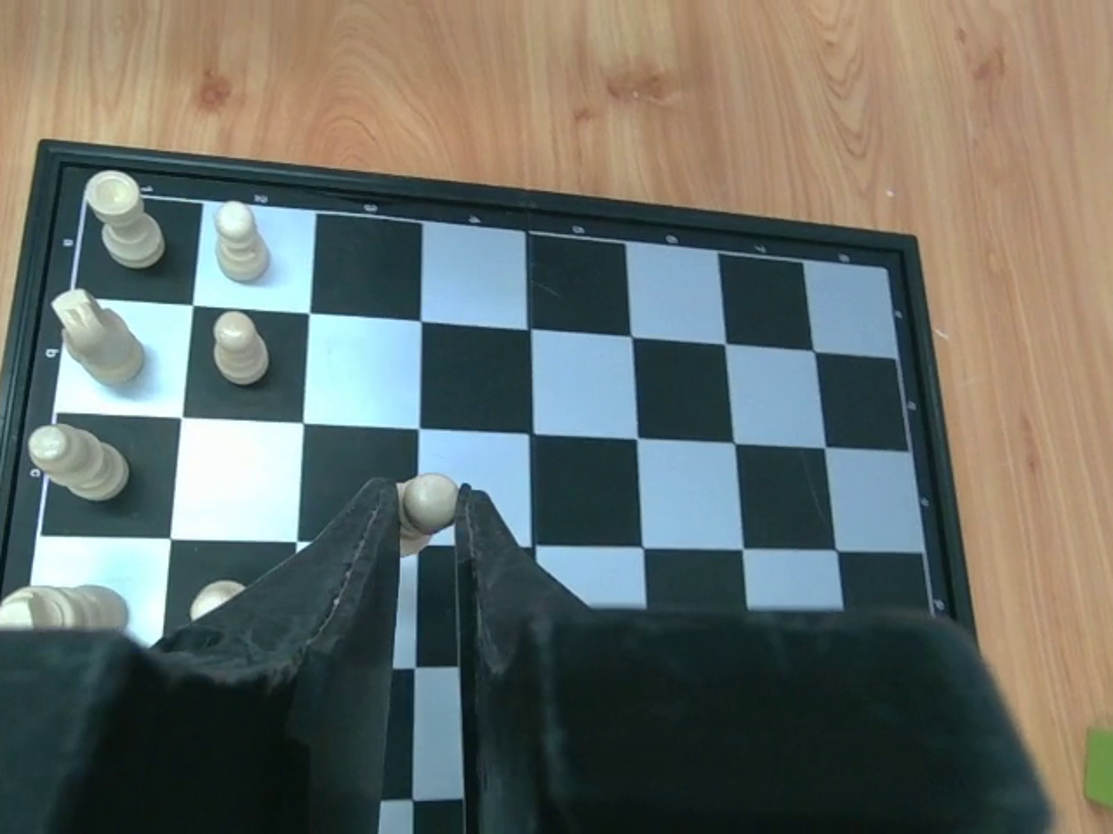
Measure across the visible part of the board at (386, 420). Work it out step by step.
Actual size ~ 31.3 cm
Edges: (3, 382), (950, 476)
Apparent size = sqrt((950 - 3)**2 + (476 - 382)**2) = 952 px
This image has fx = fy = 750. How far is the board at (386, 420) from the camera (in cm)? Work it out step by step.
Distance from the camera = focal length * actual size / apparent size = 750 * 31.3 / 952 = 24.7 cm
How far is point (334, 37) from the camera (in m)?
0.284
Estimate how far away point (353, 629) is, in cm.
8.4
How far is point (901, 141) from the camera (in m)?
0.328
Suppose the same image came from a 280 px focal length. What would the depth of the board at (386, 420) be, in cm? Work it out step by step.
Distance from the camera = focal length * actual size / apparent size = 280 * 31.3 / 952 = 9.2 cm
